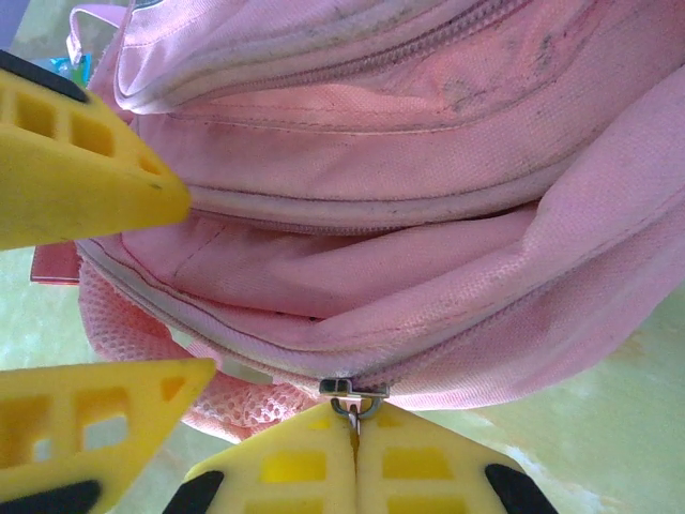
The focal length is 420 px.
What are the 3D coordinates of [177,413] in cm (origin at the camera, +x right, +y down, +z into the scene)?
(-3.5, 3.2, 8.6)

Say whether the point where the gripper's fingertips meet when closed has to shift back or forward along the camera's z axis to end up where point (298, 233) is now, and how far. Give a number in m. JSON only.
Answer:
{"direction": "forward", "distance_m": 0.021}

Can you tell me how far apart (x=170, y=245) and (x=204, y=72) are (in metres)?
0.056

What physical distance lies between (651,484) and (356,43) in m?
0.169

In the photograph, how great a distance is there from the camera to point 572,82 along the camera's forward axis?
0.084 m

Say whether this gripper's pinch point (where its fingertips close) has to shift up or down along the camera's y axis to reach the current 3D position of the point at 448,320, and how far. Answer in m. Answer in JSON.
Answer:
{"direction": "up", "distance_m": 0.025}

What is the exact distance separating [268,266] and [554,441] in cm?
12.8

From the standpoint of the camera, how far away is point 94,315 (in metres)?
0.138

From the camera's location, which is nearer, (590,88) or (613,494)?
(590,88)

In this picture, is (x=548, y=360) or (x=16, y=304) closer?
(x=548, y=360)

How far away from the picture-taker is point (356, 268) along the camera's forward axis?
0.317ft

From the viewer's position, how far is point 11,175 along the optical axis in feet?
0.304

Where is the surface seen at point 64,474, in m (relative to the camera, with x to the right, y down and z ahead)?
(-0.046, 0.036, 0.068)

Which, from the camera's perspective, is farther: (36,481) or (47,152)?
(47,152)

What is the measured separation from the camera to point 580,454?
0.152 metres

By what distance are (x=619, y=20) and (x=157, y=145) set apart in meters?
0.137

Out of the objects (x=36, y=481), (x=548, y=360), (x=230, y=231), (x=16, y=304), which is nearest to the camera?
(x=36, y=481)

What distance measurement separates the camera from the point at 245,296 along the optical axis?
4.47 inches

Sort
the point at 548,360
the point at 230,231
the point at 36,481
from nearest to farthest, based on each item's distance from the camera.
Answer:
the point at 36,481, the point at 548,360, the point at 230,231

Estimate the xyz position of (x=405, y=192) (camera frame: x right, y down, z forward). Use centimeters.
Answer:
(1.3, -1.5, 9.4)

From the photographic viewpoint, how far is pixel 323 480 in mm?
63

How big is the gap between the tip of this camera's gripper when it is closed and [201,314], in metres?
0.048

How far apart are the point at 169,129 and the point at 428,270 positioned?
10.9 cm

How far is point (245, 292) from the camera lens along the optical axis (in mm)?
114

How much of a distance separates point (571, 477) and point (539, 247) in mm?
126

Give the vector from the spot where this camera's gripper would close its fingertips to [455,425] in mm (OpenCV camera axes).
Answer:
(44, 33, 79)

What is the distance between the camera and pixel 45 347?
11.64 inches
